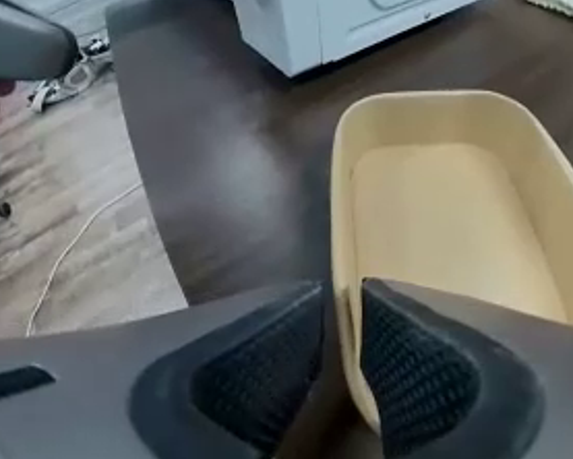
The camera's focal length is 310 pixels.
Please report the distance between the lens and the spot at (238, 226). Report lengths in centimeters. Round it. 19 centimeters
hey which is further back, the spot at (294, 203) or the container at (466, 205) the spot at (294, 203)
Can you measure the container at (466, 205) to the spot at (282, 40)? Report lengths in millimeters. 165 millimeters
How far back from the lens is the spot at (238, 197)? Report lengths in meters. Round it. 0.20 meters
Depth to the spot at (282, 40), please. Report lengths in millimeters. 194 millimeters
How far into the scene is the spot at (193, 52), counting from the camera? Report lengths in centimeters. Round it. 30 centimeters
